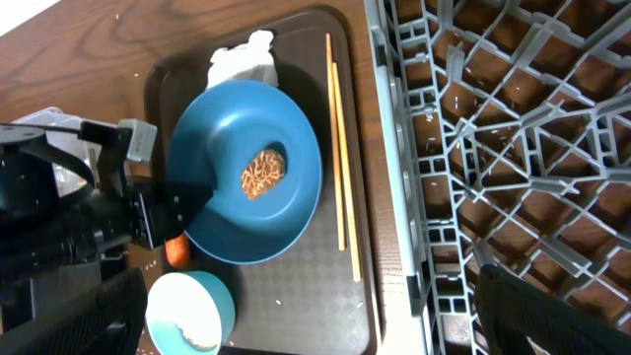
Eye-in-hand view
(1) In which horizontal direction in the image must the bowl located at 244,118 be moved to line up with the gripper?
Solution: Right
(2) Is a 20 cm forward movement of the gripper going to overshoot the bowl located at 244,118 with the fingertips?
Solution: No
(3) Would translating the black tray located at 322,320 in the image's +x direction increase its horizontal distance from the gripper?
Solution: Yes
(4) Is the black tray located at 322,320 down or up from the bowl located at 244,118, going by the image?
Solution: Down
